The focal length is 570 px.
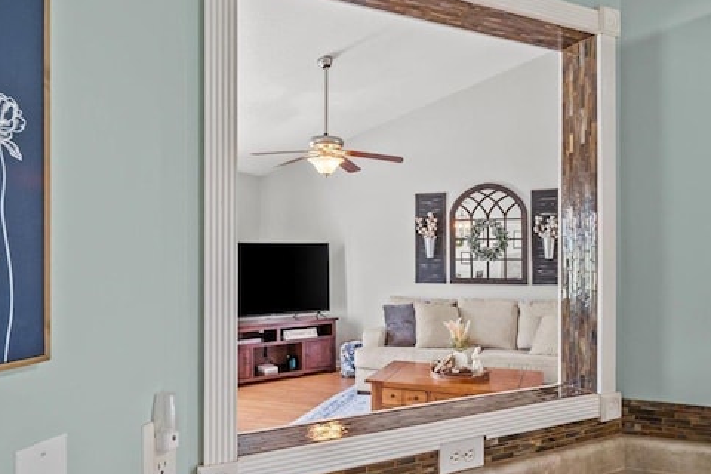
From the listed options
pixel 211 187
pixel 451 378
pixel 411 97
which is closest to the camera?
pixel 211 187

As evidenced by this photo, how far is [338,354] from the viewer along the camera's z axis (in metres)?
6.56

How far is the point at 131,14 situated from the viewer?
89 cm

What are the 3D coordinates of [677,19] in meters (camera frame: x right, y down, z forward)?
(0.81, -0.55, 1.42)

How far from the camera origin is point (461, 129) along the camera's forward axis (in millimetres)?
6209

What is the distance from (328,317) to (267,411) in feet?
6.03

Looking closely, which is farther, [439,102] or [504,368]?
[439,102]

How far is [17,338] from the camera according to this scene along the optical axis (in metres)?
0.68

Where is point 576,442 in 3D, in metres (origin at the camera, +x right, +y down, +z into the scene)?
(0.54, 0.50, 1.36)

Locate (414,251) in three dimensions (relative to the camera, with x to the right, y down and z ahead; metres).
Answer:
(0.65, 0.16, 6.35)

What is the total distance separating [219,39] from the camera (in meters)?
1.04

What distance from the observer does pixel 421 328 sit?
566cm

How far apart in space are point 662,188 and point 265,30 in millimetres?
2906

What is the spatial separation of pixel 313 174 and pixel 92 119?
244 inches

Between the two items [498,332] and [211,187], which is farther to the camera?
[498,332]

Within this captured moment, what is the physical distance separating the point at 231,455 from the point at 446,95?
5.72 metres

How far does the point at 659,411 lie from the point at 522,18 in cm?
103

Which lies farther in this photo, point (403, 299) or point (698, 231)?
point (403, 299)

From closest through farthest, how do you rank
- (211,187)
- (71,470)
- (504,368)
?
(71,470) < (211,187) < (504,368)

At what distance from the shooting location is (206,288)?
1006 millimetres

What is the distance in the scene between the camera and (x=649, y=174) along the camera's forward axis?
143 cm

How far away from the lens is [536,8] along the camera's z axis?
1.35 m

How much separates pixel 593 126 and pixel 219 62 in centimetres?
95
